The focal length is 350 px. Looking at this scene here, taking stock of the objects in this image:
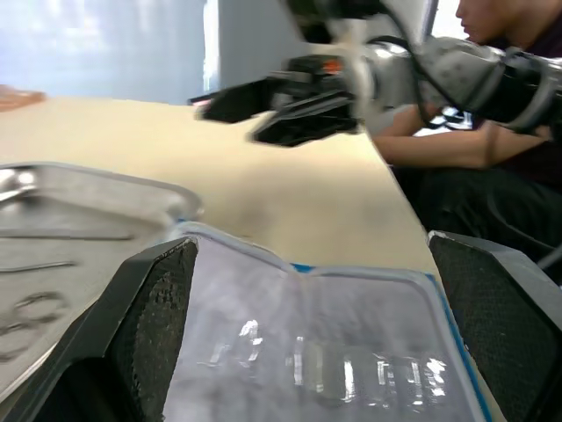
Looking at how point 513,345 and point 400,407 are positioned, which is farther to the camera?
point 400,407

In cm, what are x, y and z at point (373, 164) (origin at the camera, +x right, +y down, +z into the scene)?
(12.5, -6.0, 47.1)

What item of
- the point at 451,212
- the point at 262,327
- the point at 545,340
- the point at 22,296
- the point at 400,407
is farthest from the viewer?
the point at 451,212

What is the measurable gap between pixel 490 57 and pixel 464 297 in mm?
275

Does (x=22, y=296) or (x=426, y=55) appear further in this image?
(x=426, y=55)

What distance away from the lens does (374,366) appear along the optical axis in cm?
16.6

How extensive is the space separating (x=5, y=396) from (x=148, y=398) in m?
0.137

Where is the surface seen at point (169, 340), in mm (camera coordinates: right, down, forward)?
(-25, 29, 76)

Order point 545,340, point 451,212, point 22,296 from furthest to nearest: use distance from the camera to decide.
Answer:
point 451,212 → point 22,296 → point 545,340

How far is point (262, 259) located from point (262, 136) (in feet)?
0.268

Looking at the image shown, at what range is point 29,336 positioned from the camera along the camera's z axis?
186 mm

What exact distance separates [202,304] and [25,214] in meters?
0.199

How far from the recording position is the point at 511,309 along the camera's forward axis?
2.61 inches

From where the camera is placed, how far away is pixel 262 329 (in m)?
0.180

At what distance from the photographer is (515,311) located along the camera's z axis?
0.065 metres

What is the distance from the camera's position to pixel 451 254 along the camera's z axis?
0.090 m

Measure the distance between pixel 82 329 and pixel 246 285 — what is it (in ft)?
0.498

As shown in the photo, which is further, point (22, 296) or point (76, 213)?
point (76, 213)

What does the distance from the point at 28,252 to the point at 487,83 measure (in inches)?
14.97

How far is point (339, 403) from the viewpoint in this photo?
14.8cm

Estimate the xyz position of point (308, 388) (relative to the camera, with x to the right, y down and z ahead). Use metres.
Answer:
(0.012, 0.080, 0.153)

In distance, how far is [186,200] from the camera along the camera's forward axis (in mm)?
291

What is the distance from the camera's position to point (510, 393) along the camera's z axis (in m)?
0.065
